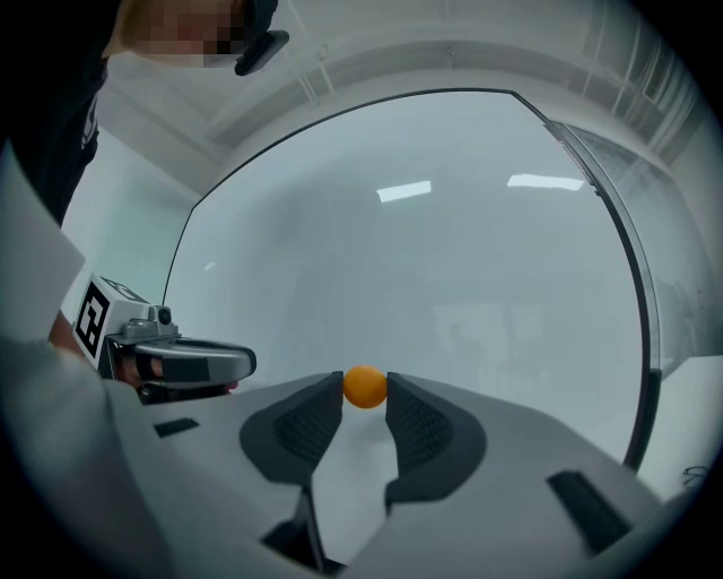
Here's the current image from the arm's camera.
Based on this photo, what's the distance between the whiteboard at x=453, y=248 and the small orange magnet at x=365, y=385? Give it in cm. Digits only. Answer: 14.7
Say the depth of the spot at x=428, y=353. Give it in cm. Digits only. Answer: 14.2
Compute the depth of the small orange magnet at x=365, y=385 in camera coordinates. Give it in cm. Digits only. Answer: 10.4
Pick the farther one: the spot at x=369, y=386 or the whiteboard at x=453, y=248. Answer: whiteboard at x=453, y=248
Please tell me the depth of the spot at x=343, y=438 as seen from the camera. Give it in cm. Digits only. Answer: 14.5
How far into the scene is the spot at x=507, y=179, counting from the camera? Give it in cm. Digits only. Answer: 15.0
